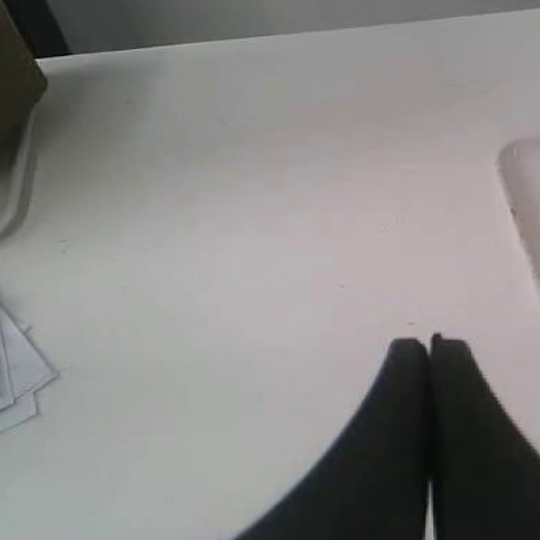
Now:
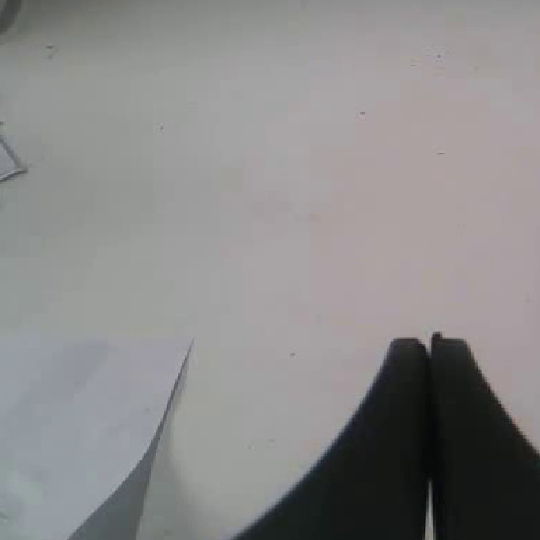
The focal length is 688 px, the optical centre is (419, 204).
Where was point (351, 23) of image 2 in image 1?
[325, 190]
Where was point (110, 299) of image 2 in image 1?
[146, 502]
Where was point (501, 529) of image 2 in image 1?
on the gripper
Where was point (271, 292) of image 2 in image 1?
[280, 482]
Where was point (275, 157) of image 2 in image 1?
[271, 341]
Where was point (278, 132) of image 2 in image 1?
[271, 314]
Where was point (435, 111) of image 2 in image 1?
[404, 279]
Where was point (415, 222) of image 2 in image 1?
hidden
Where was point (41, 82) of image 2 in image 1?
[60, 279]
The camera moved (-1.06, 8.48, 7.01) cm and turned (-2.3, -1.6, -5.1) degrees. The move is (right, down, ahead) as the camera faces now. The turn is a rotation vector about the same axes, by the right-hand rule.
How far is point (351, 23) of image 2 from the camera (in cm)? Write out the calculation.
Match in image 1: (325, 190)
Lens distortion: small
With the camera's turn undone = (325, 190) rotated by (2.3, 1.6, 5.1) degrees = (347, 155)
Disparity in y = 155 - 23 = 132 px
Pixels from centre = 155 - 204 = -49 px
Depth = (focal length * move down - pixels from centre * move ahead) / disparity = (688 * 8.48 - (-49) * 7.01) / 132 = (5834.24 - (-343.49)) / 132 = 6177.73 / 132 = 46.8 cm
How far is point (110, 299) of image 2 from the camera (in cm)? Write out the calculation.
Match in image 1: (146, 502)
Lens distortion: small
With the camera's turn undone = (146, 502) rotated by (2.3, 1.6, 5.1) degrees = (149, 443)
Disparity in y = 443 - 299 = 144 px
Pixels from centre = 443 - 204 = 239 px
Depth = (focal length * move down - pixels from centre * move ahead) / disparity = (688 * 8.48 - 239 * 7.01) / 144 = (5834.24 - 1675.39) / 144 = 4158.85 / 144 = 28.9 cm
